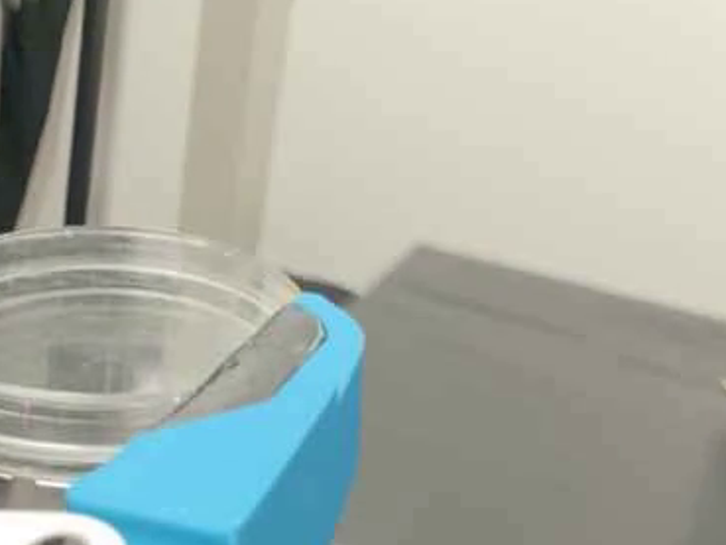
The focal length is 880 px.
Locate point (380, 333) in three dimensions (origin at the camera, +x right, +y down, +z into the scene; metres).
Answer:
(0.011, 0.039, 0.575)

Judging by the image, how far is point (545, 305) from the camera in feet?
2.344

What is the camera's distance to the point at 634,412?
52.9cm

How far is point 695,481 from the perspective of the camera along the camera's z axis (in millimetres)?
455

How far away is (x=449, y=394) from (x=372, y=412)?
0.060 metres

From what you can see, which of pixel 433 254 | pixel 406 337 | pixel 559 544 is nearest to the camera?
pixel 559 544

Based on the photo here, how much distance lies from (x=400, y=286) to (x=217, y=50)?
386 mm

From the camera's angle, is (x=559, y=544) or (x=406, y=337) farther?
(x=406, y=337)

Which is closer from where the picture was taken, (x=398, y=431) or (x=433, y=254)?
(x=398, y=431)

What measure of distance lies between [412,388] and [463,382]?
39 mm

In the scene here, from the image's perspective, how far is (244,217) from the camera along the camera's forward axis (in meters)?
0.354

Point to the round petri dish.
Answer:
[48, 400]

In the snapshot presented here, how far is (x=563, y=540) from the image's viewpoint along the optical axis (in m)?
0.374

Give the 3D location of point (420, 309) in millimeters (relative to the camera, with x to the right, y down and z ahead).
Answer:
(41, 27, 644)

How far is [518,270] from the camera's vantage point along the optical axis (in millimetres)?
813

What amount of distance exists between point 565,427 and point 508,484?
8.7 centimetres

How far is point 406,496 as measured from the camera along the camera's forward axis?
384 millimetres

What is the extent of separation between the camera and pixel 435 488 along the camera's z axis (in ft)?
1.298
